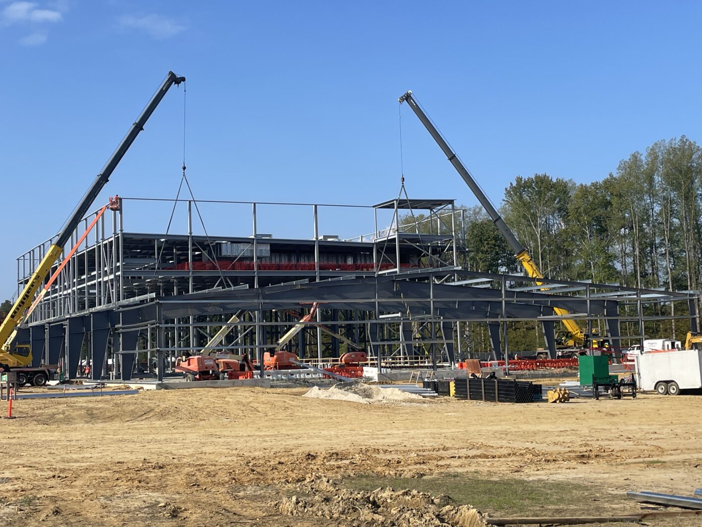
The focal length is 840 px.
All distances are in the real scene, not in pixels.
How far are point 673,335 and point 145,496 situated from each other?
2760 inches

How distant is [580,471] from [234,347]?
37.6 m

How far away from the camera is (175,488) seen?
13.9 m

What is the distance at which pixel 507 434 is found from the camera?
22.6 meters

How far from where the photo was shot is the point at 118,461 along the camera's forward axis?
1765 centimetres

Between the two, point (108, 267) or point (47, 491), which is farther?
point (108, 267)

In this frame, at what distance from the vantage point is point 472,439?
2149 centimetres

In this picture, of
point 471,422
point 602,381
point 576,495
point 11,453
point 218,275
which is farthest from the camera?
point 218,275

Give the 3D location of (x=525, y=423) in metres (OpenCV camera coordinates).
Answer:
(5.25, 4.83, 25.95)

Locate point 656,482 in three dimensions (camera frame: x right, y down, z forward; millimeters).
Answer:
(4868, 3498, 13869)

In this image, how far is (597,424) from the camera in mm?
25256

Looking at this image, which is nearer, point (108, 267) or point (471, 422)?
point (471, 422)

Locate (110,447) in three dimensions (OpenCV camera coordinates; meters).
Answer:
(-5.87, 4.51, 20.44)

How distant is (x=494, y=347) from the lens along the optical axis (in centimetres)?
6312

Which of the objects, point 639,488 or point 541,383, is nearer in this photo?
point 639,488

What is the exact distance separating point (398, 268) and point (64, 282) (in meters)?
28.6

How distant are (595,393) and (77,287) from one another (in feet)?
141

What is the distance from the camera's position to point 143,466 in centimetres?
1672

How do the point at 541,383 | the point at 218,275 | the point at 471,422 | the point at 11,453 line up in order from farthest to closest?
1. the point at 218,275
2. the point at 541,383
3. the point at 471,422
4. the point at 11,453

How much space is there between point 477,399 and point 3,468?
23.3 m

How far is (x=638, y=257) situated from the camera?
7975 centimetres

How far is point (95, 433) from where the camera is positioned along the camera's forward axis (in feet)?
80.2

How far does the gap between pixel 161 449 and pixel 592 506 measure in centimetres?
1130
